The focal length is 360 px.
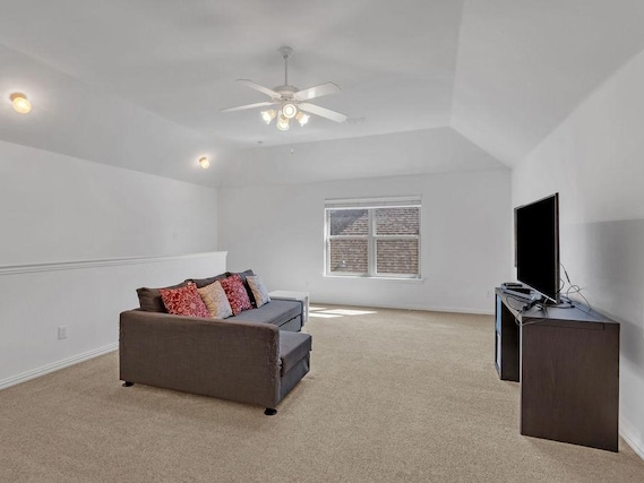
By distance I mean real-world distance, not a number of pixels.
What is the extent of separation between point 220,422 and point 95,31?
2.80 metres

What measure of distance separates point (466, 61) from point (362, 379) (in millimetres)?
2759

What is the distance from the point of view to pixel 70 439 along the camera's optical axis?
2.15 m

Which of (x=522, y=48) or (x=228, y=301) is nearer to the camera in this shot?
(x=522, y=48)

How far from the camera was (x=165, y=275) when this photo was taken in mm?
4738

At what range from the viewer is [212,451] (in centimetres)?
207

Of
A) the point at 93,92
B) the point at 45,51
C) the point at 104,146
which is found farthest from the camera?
the point at 104,146

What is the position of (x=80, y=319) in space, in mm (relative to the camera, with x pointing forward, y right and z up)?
(3583, -2498, -809)

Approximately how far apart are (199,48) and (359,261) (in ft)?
15.1

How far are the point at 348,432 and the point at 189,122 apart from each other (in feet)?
12.8

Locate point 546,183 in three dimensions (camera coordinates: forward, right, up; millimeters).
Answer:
(3816, 2320, 599)

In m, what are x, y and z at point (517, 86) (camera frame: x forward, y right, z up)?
(2.96, 1.58, 1.25)

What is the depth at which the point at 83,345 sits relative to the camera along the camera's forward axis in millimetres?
3594

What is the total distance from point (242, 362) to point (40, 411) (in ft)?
4.95

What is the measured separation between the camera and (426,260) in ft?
19.8

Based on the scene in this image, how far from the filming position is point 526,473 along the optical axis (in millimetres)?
1972

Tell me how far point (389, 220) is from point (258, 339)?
429 centimetres

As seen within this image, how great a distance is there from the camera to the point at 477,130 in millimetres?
4504

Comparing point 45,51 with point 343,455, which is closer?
point 343,455

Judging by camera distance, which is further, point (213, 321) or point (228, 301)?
point (228, 301)

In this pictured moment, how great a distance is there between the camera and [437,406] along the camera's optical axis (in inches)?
106

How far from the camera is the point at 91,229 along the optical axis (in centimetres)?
412

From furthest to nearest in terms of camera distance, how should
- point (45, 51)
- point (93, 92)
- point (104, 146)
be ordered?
point (104, 146)
point (93, 92)
point (45, 51)
